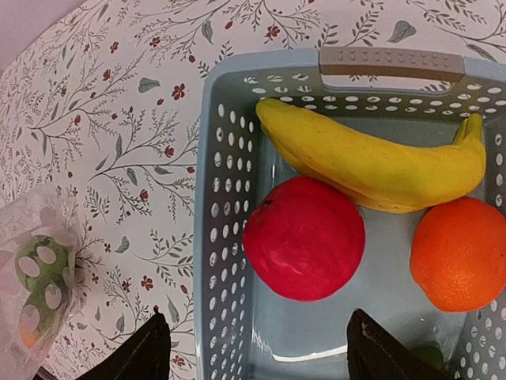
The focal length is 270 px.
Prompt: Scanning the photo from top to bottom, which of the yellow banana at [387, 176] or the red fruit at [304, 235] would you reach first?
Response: the yellow banana

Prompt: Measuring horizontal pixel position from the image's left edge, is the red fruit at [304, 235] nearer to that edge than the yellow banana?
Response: yes

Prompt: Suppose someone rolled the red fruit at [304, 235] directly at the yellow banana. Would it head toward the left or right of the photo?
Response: right

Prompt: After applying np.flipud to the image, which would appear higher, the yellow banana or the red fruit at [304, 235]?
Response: the red fruit

